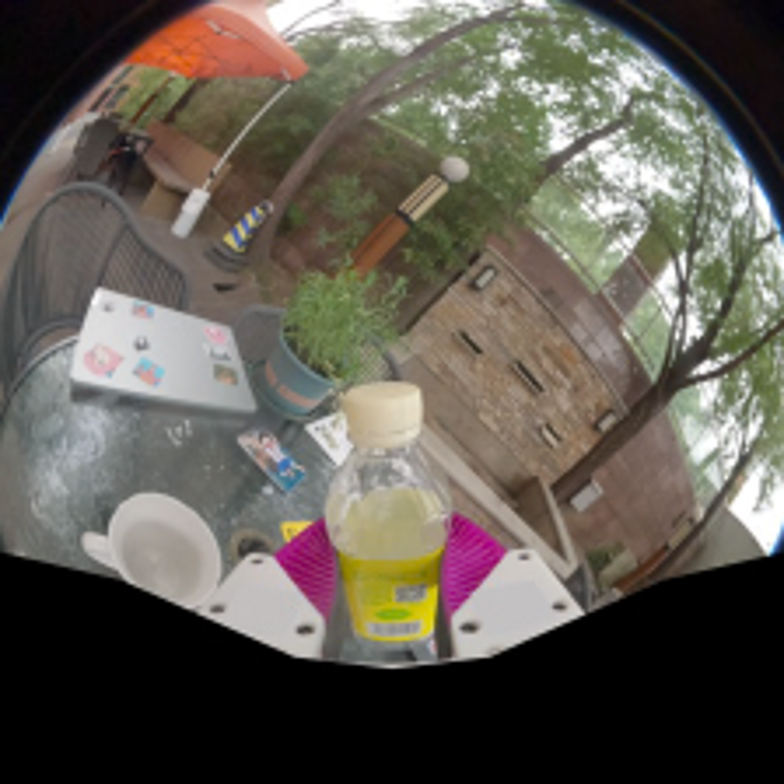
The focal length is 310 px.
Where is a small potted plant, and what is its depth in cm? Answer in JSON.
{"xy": [327, 323], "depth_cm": 47.3}
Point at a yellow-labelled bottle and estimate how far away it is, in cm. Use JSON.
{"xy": [386, 512], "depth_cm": 9.6}
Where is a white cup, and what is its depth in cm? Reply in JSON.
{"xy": [159, 544], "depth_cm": 17.5}
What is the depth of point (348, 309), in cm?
47.7
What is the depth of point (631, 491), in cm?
335.6
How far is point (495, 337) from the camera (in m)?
3.323
